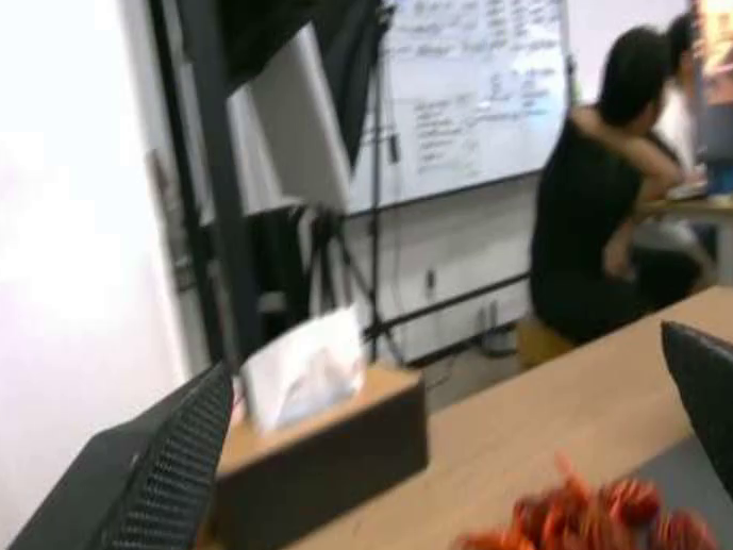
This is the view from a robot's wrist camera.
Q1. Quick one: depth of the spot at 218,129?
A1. 66 centimetres

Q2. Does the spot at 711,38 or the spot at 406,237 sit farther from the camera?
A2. the spot at 406,237

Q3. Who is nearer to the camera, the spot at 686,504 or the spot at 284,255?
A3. the spot at 686,504

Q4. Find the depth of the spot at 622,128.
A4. 167 centimetres

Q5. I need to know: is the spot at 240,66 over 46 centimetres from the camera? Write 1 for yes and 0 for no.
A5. 1

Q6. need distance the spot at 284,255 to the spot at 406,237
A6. 67 centimetres

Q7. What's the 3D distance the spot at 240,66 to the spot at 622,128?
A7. 128 centimetres

